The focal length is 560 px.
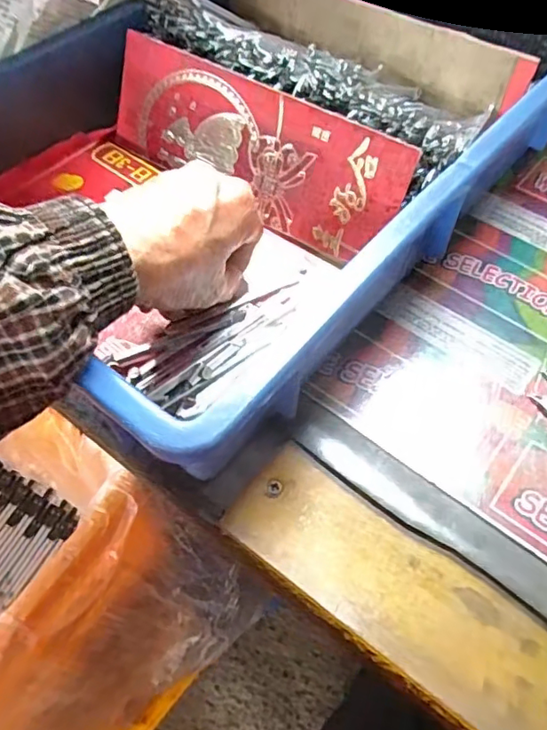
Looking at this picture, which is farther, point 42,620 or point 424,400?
point 42,620

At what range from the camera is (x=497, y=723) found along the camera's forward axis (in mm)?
225

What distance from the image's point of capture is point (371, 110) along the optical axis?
337 mm

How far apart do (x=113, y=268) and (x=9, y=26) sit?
0.776 feet

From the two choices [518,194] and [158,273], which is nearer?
[158,273]

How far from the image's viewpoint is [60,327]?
20.3cm

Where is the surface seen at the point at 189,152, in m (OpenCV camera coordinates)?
(-0.058, -0.147, 0.389)

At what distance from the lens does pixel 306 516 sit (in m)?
0.27

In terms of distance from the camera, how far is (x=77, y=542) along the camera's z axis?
1.261ft

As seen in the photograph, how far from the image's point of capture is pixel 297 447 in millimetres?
289

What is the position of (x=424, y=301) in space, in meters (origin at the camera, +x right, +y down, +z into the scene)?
(0.093, -0.039, 0.348)

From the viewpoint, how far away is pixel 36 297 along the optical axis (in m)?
0.19

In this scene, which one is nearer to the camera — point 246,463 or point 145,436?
point 145,436

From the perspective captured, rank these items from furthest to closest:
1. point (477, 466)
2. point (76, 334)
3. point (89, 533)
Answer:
point (89, 533), point (477, 466), point (76, 334)

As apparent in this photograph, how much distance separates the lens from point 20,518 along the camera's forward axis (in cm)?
60.8

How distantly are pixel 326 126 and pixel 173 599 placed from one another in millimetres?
425

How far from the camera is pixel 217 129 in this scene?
372 millimetres

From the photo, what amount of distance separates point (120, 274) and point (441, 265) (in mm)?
225

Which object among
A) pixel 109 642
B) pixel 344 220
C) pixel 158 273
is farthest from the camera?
pixel 109 642

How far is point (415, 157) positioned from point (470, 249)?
0.09 meters

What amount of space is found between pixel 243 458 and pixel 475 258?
0.20 metres

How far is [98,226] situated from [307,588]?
0.18 meters

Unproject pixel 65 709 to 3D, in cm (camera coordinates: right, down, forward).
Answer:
(-17.9, 29.6, 48.4)
